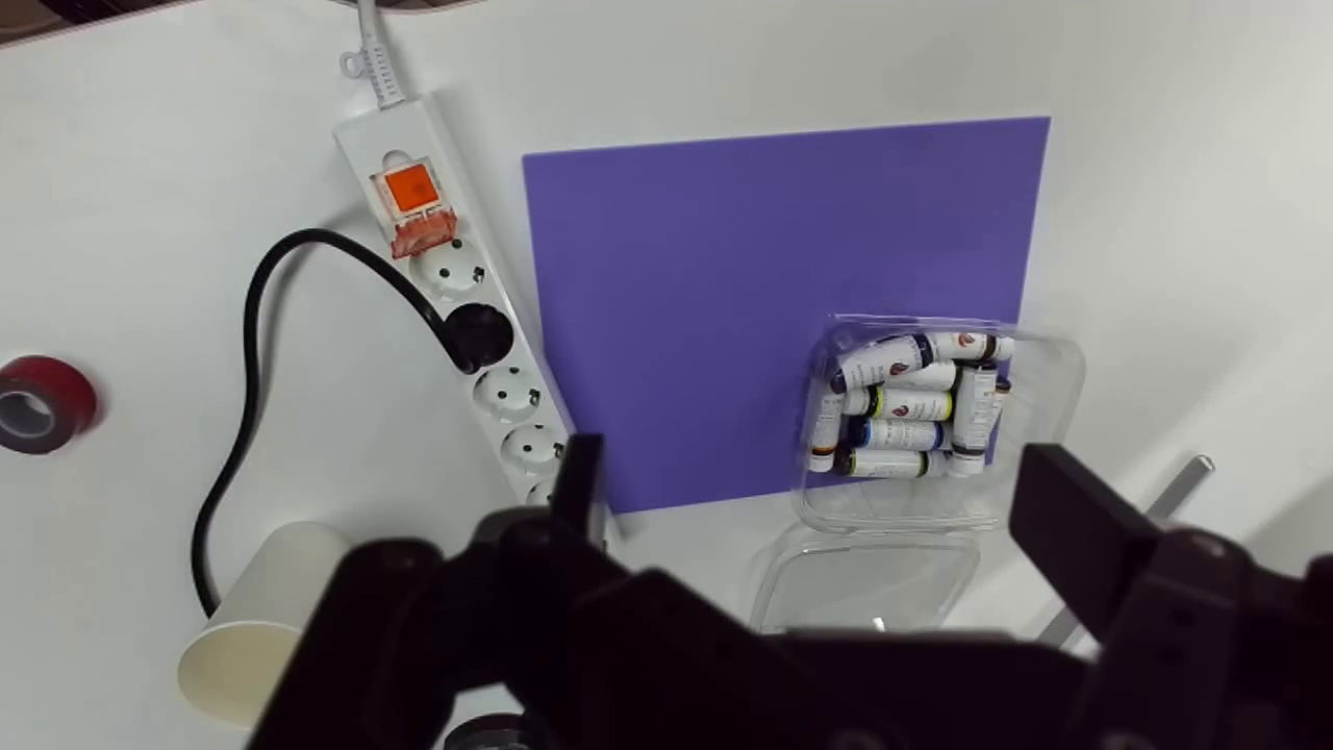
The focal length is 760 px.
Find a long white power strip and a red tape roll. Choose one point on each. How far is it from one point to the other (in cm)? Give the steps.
Long white power strip: at (520, 366), depth: about 45.3 cm
Red tape roll: at (73, 396), depth: about 43.5 cm
Offset across the image: about 25.1 cm
Depth offset = 45.3 - 43.5 = 1.8 cm
Straight-line distance = sqrt(offset across the image^2 + depth offset^2) = sqrt(25.1^2 + 1.8^2) = 25.2 cm
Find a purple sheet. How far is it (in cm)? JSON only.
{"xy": [677, 314], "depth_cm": 49.1}
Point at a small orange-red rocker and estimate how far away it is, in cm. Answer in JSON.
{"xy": [413, 188], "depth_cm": 39.5}
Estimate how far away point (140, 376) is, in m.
0.451
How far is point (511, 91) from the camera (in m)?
0.416
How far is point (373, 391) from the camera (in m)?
0.481
